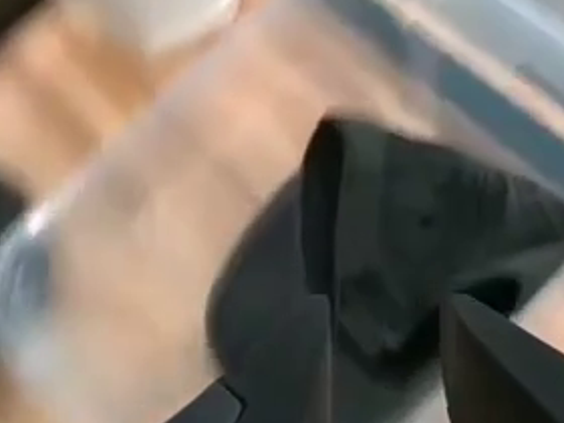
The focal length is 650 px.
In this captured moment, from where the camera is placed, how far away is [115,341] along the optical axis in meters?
0.433

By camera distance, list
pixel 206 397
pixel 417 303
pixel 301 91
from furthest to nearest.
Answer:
pixel 301 91
pixel 417 303
pixel 206 397

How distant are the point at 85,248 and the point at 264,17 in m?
0.209

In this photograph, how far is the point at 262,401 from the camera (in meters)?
0.068

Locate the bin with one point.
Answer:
[502, 81]

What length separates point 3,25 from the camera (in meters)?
0.550

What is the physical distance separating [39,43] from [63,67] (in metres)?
0.038

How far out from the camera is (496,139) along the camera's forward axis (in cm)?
39.2

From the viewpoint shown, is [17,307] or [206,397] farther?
[17,307]

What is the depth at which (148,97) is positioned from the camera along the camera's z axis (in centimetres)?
49.4

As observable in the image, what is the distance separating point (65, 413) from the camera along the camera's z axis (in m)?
0.426

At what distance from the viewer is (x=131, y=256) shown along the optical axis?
452mm

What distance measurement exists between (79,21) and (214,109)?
0.505 ft

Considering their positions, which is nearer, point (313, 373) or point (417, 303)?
point (313, 373)

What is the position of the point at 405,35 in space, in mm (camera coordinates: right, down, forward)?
(85, -120, 440)

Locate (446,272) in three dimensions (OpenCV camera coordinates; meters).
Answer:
(0.092, 0.034, 0.360)

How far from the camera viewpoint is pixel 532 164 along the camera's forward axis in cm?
37.4

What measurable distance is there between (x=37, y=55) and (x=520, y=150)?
384mm

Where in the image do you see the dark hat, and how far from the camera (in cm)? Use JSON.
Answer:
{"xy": [387, 252], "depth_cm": 36.6}
